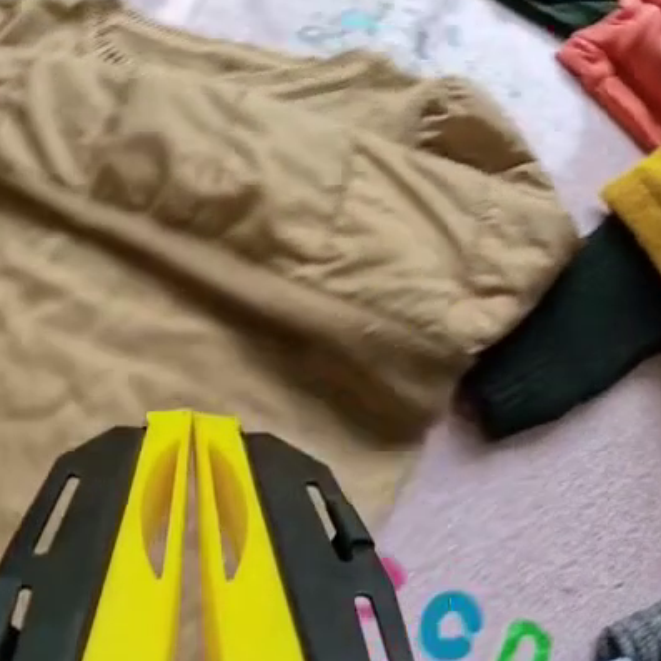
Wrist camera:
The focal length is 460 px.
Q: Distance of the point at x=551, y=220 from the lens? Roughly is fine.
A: about 36 cm
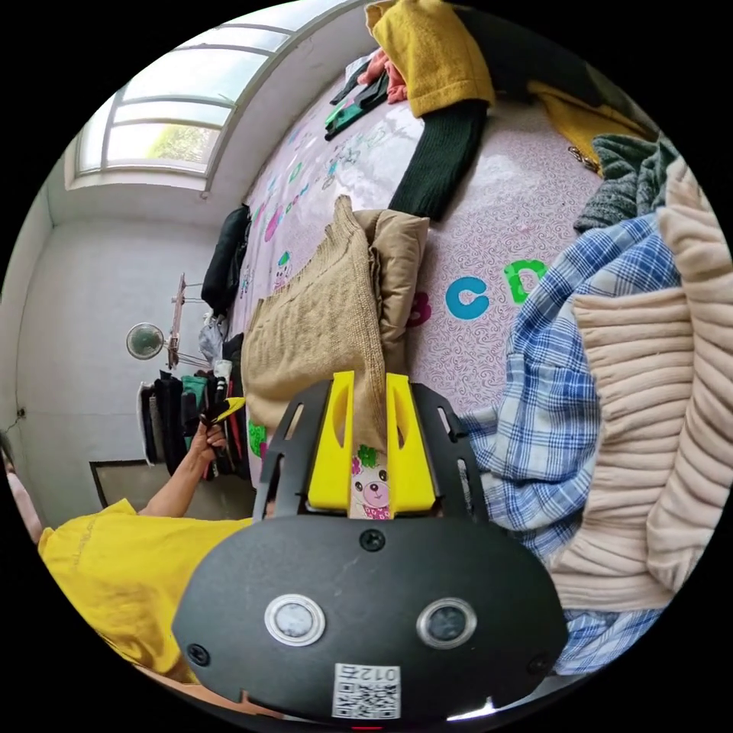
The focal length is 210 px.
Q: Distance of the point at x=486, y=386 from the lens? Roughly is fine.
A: about 22 cm
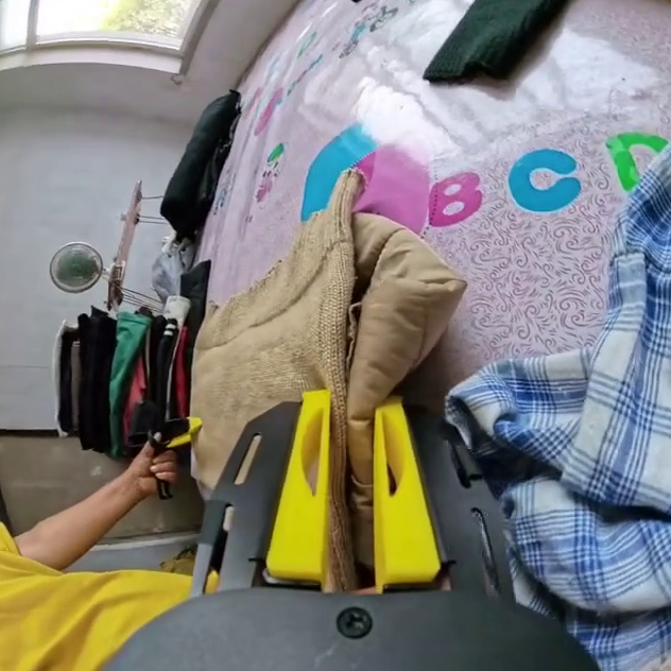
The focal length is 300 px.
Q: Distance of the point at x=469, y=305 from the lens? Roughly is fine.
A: about 20 cm
